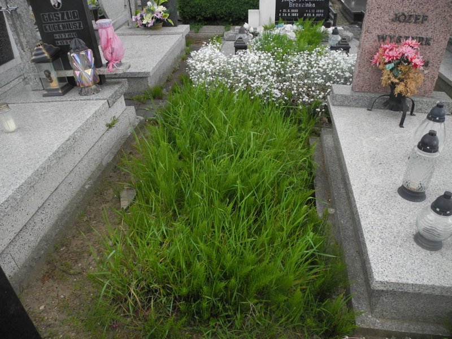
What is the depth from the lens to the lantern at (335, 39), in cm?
397.4
